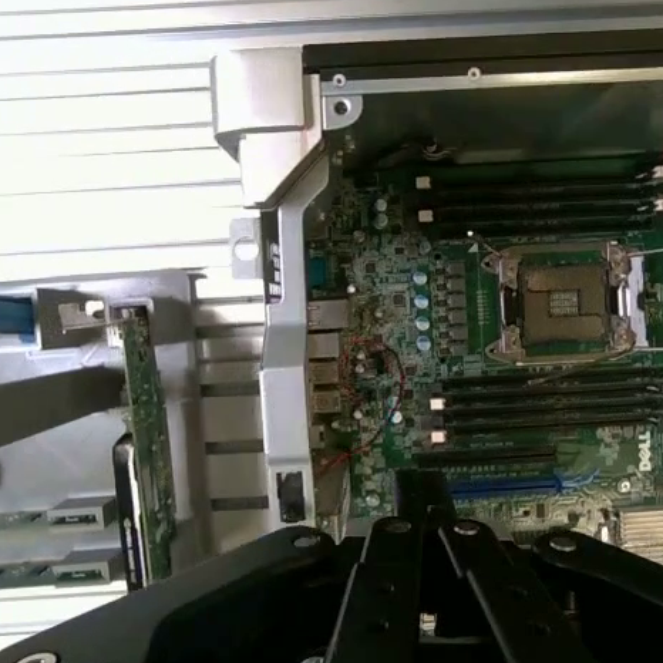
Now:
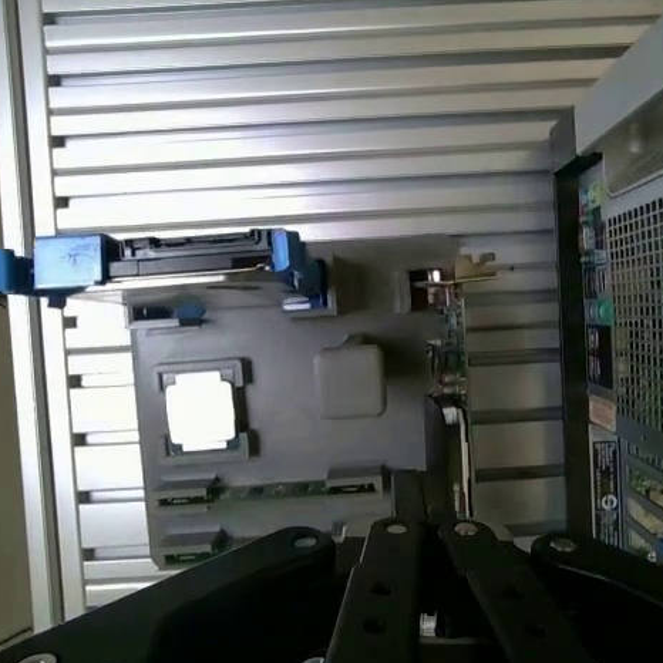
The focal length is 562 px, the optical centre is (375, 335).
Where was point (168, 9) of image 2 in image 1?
out of view
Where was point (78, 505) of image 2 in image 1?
out of view
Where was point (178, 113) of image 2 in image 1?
out of view
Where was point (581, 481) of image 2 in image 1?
hidden
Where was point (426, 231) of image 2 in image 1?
[161, 264]
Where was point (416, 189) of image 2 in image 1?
[152, 223]
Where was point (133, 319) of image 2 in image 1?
out of view
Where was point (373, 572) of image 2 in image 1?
on the gripper
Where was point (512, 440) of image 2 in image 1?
[251, 470]
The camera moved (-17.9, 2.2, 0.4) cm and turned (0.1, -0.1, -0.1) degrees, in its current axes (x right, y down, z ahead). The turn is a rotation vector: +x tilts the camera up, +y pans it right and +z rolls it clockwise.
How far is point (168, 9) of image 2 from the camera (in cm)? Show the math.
Match in image 1: out of view, so can't triangulate
Depth by eye ≈ 37.4 cm
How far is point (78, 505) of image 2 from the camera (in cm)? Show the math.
Match in image 1: out of view, so can't triangulate
Depth by eye ≈ 38.1 cm
